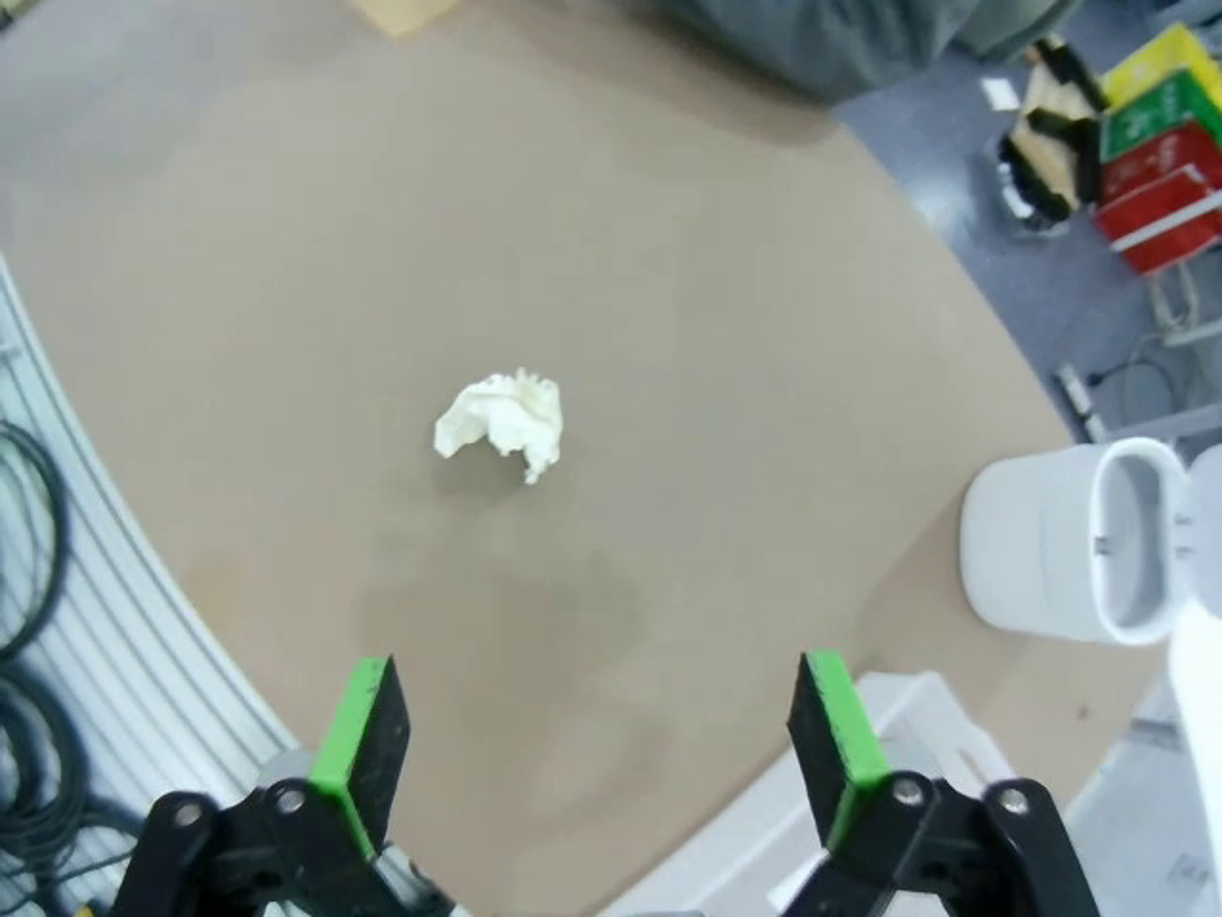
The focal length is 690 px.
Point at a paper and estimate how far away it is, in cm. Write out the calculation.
Location: (506, 409)
Edges: (452, 403), (558, 437)
Size in the image = sqrt((558 - 452)^2 + (437 - 403)^2) = 111 px
Actual size: about 6.5 cm
Depth = focal length * actual size / size in the image = 690 * 6.5 / 111 = 40.4 cm
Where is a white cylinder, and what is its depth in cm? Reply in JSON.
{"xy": [1066, 545], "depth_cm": 35.9}
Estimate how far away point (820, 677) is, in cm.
11.9
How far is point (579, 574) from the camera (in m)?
0.42
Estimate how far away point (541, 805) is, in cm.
40.1
